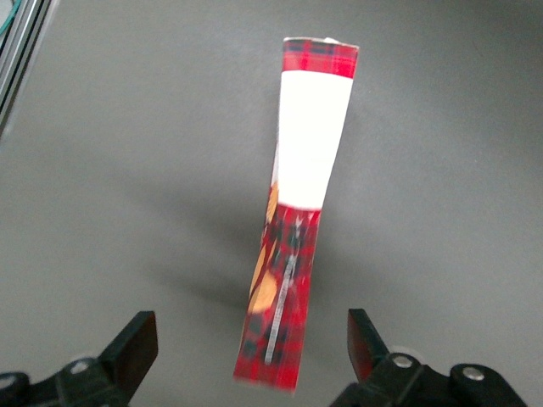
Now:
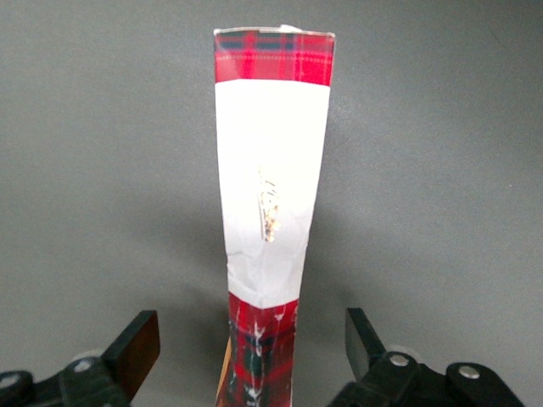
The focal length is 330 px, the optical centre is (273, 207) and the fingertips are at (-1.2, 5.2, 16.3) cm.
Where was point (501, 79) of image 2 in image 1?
[476, 80]
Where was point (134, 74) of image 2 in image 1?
[200, 54]
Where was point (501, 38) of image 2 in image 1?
[480, 49]
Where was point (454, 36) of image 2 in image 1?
[445, 44]
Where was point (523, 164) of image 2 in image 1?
[486, 146]
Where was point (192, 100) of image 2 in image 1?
[244, 78]
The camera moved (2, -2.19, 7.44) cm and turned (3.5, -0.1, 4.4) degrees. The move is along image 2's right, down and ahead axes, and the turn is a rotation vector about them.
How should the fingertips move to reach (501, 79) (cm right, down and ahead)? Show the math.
In image 1: (476, 80)
Lens distortion: small
Without the rotation = (476, 80) rotated by (-3.5, 0.1, -4.4) degrees = (463, 88)
Parallax in x = 463 - 501 = -38 px
Pixels from centre = 463 - 273 = 190 px
Depth = (focal length · move right - pixels from centre · move ahead) / parallax = (330 · 2 - 190 · 7.44) / (-38) = (660 - 1413.6) / (-38) = -753.6 / (-38) = 19.8 cm
Right of the camera ≈ 13.8 cm
Down from the camera ≈ -7.8 cm
From the fingertips = (right, down, depth) - fingertips = (13.8, -7.8, 19.8) - (-1.2, 5.2, 16.3) = (15.0, -13.0, 3.5) cm
Between the fingers? no
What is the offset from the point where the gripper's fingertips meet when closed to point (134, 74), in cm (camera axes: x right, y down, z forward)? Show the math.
In image 1: (200, 54)
Lens distortion: small
Without the rotation = (200, 54) rotated by (-3.5, 0.1, -4.4) degrees = (192, 84)
Parallax in x = 192 - 134 = 58 px
Pixels from centre = 192 - 273 = -81 px
Depth = (focal length · move right - pixels from centre · move ahead) / parallax = (330 · 2 - (-81) · 7.44) / 58 = (660 - (-602.64)) / 58 = 1262.64 / 58 = 21.8 cm
Right of the camera ≈ -9.2 cm
Down from the camera ≈ -8.9 cm
From the fingertips = (right, down, depth) - fingertips = (-9.2, -8.9, 21.8) - (-1.2, 5.2, 16.3) = (-8.0, -14.1, 5.5) cm
Between the fingers? no
